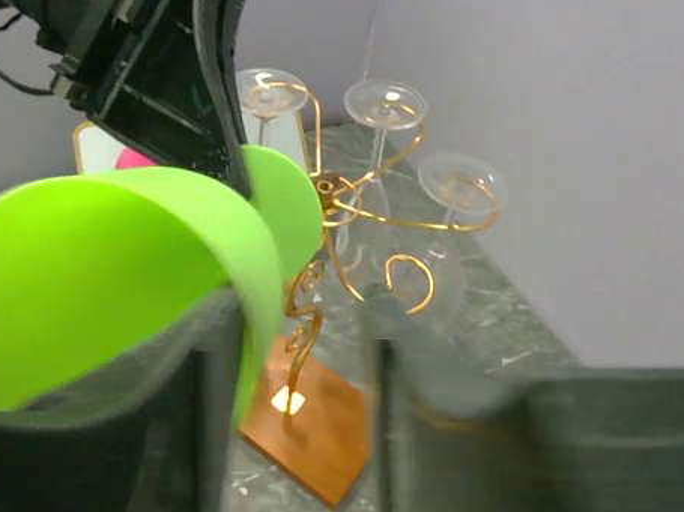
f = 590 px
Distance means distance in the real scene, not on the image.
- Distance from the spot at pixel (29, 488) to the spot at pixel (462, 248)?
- Approximately 85.8 centimetres.
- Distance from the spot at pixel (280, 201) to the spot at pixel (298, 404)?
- Approximately 41.1 centimetres.
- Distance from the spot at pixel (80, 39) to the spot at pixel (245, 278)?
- Approximately 17.8 centimetres.
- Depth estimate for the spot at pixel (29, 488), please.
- Roughly 4.4 centimetres from the viewpoint.
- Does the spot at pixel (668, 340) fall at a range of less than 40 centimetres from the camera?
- No.
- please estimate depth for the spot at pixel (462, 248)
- Somewhere near 87.8 centimetres.
